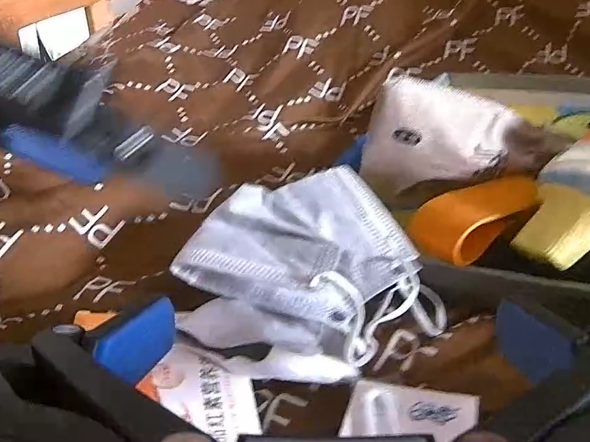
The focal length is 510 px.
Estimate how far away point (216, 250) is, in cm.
22.1
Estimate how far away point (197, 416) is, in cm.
16.5
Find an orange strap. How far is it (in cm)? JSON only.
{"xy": [459, 225], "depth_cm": 23.7}
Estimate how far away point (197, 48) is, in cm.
54.7
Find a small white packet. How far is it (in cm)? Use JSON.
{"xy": [380, 408], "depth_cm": 18.0}
